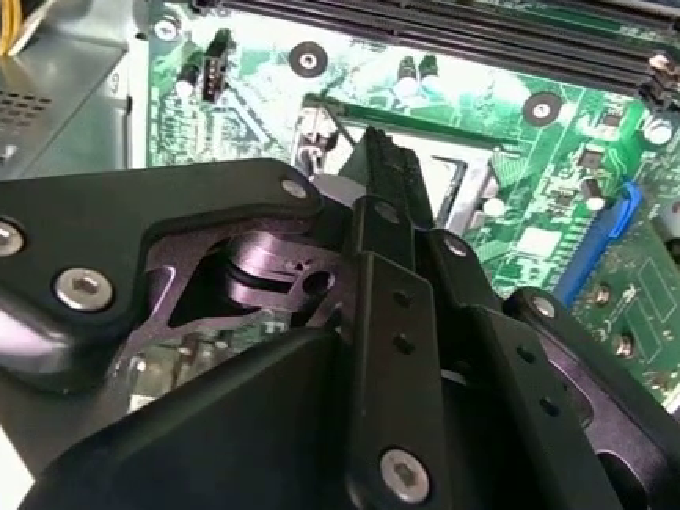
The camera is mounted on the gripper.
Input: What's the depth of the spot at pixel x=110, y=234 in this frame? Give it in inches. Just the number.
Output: 3.2
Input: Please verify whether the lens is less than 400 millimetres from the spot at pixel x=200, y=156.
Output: yes
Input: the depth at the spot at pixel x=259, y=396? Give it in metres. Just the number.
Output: 0.075
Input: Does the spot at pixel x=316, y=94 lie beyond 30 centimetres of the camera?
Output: no
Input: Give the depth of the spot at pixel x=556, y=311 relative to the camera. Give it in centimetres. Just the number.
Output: 12.2
